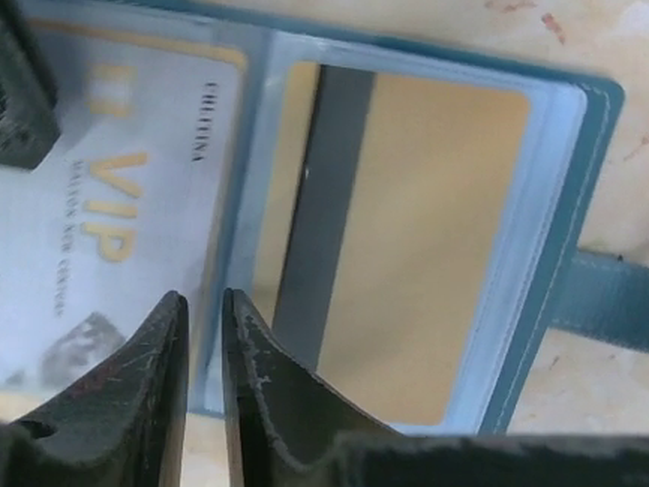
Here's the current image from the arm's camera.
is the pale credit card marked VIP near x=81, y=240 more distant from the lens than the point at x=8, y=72 yes
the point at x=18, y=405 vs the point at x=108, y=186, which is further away The point at x=18, y=405 sits farther back.
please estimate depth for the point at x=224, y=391 Roughly 16.4 cm from the viewpoint.
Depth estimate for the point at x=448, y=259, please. Close to 16.1 cm.
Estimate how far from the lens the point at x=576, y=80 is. That's 16.0 cm.
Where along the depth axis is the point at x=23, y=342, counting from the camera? It's 15.0 cm away.
